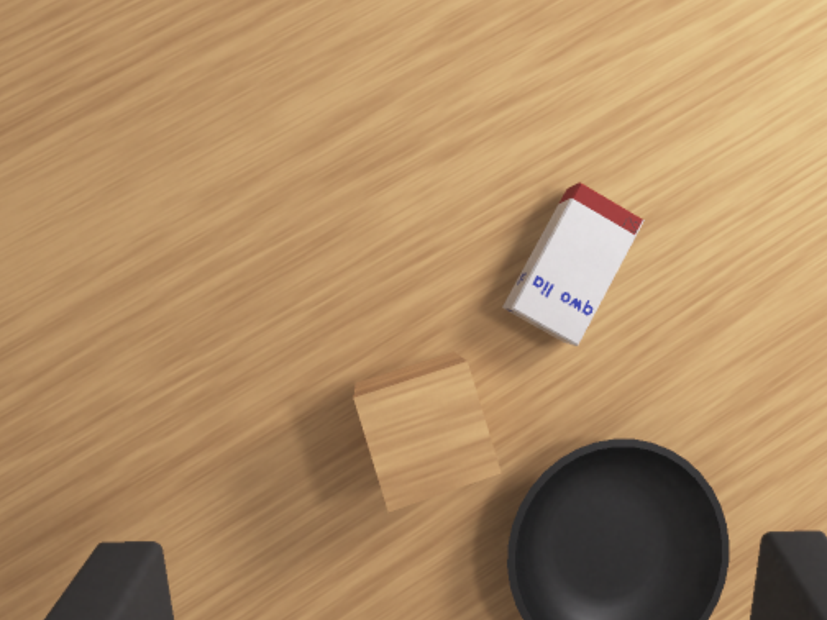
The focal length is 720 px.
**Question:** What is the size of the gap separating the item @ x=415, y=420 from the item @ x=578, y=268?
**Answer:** 1.0 inches

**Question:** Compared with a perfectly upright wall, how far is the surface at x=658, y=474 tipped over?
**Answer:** 48°

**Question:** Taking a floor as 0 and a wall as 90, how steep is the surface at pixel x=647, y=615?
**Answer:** 39°

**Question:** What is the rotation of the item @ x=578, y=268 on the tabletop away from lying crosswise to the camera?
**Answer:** 61°

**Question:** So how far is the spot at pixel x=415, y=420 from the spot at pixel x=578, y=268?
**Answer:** 3.3 inches

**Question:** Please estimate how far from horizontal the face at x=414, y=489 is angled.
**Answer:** 0°

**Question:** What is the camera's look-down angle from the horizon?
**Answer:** 86°

